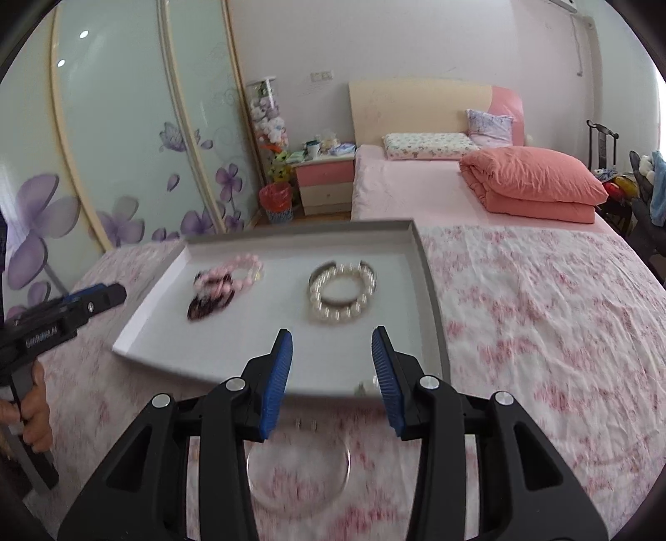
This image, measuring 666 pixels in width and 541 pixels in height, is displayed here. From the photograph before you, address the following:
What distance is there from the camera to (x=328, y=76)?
1.589 metres

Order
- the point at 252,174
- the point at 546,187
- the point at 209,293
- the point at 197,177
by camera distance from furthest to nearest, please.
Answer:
the point at 252,174 > the point at 197,177 > the point at 546,187 > the point at 209,293

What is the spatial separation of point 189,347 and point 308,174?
1.762 metres

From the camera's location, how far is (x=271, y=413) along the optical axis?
0.237 ft

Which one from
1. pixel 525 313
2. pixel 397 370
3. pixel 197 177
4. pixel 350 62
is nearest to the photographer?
pixel 397 370

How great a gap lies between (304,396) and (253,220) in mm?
2040

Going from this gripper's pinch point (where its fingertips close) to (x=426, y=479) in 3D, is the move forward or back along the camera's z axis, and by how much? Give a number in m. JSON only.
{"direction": "back", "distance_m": 0.089}

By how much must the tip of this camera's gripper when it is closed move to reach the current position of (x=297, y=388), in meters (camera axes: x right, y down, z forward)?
(-0.027, 0.051, 0.047)

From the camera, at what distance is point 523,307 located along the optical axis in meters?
0.194

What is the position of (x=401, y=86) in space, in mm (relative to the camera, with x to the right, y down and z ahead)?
(517, -1389, 1527)

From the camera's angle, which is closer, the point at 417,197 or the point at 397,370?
the point at 397,370

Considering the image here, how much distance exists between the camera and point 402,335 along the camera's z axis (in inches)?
7.84

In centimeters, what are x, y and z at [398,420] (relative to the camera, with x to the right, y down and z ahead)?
(2.0, 4.5, 6.6)

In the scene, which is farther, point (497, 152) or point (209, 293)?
point (497, 152)

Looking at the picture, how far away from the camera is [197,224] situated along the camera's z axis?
1.370 meters

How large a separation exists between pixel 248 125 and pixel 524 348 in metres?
2.298

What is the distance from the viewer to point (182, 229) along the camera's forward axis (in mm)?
1243

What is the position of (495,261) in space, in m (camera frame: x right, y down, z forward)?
(0.186, -0.010, 0.252)

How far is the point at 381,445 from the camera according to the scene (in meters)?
0.134

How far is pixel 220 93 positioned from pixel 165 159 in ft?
2.617

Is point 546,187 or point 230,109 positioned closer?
point 546,187

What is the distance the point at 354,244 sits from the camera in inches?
11.86

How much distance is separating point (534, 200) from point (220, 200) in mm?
1770

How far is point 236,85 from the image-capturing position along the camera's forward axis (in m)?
1.597

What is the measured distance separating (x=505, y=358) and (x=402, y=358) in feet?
0.452

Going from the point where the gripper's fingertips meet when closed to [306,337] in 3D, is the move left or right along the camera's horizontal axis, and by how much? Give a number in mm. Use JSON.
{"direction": "left", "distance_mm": 24}

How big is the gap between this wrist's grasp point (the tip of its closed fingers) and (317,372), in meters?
0.070
